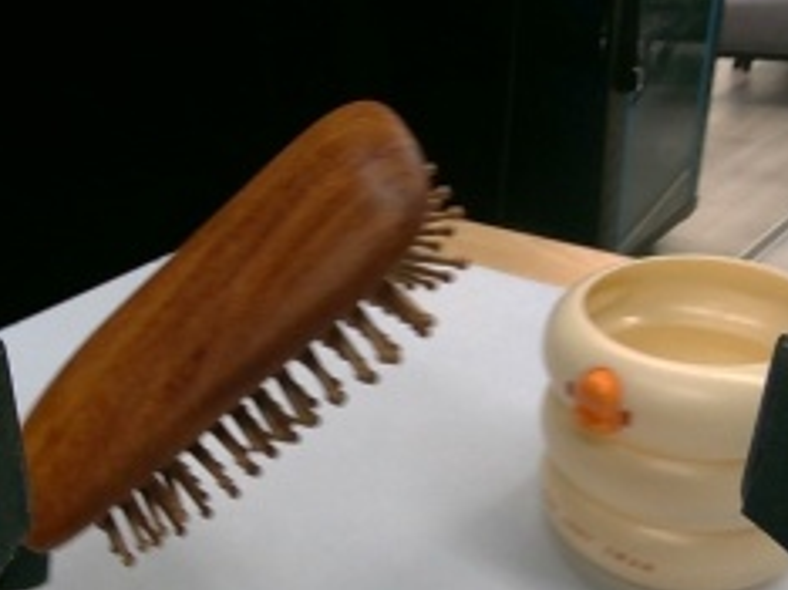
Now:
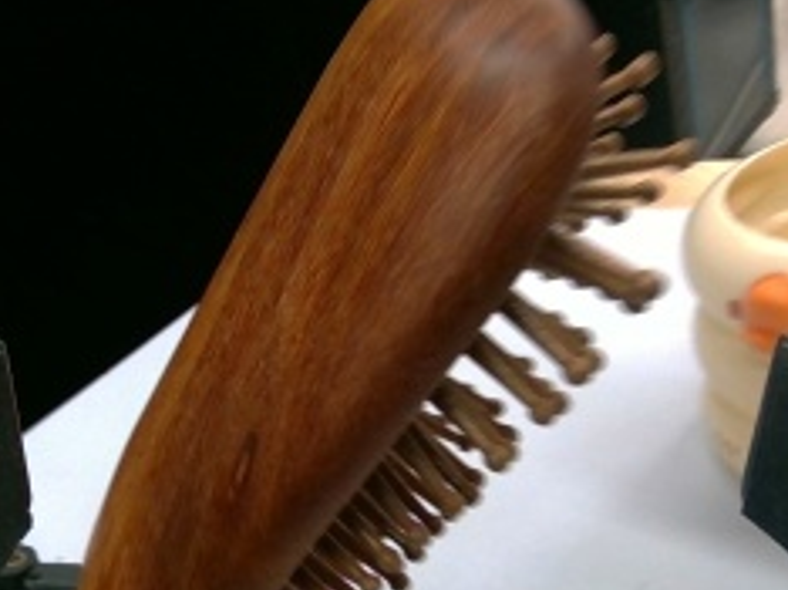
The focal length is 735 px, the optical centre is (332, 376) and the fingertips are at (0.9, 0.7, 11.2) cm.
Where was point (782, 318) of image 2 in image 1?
[602, 404]
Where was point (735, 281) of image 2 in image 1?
[574, 366]
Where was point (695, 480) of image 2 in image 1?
[521, 526]
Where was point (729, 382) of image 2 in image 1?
[560, 450]
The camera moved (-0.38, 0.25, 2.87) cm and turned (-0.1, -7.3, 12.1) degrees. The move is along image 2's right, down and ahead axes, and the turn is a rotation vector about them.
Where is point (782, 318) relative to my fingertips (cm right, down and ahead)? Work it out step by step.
In image 1: (602, 404)
Lens distortion: small
Without the rotation = (602, 404) rotated by (0.1, 7.3, -12.1) degrees = (713, 334)
Parallax in x = 713 - 782 = -69 px
Pixels from centre = 713 - 332 = 381 px
Depth = (focal length * move right - pixels from centre * move ahead) / parallax = (735 * (-0.38) - 381 * 2.87) / (-69) = (-279.3 - 1093.47) / (-69) = -1372.77 / (-69) = 19.9 cm
Right of the camera = (x - centre x) * depth / focal length = (782 - 332) * 19.9 / 735 = 12.2 cm
Down from the camera = (y - centre y) * depth / focal length = (318 - 376) * 19.9 / 735 = -1.6 cm
From the fingertips = (right, down, depth) - fingertips = (12.2, -1.6, 19.9) - (0.9, 0.7, 11.2) = (11.3, -2.3, 8.7) cm
If I closed now, would that point be between the fingertips? no
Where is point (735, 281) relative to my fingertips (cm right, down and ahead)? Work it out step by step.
In image 1: (574, 366)
Lens distortion: small
Without the rotation = (574, 366) rotated by (0.1, 7.3, -12.1) degrees = (674, 301)
Parallax in x = 674 - 735 = -61 px
Pixels from centre = 674 - 332 = 342 px
Depth = (focal length * move right - pixels from centre * move ahead) / parallax = (735 * (-0.38) - 342 * 2.87) / (-61) = (-279.3 - 981.54) / (-61) = -1260.84 / (-61) = 20.7 cm
Right of the camera ~ 11.5 cm
Down from the camera ~ -2.7 cm
From the fingertips = (right, down, depth) - fingertips = (11.5, -2.7, 20.7) - (0.9, 0.7, 11.2) = (10.6, -3.4, 9.5) cm
If I closed now, would that point be between the fingertips? no
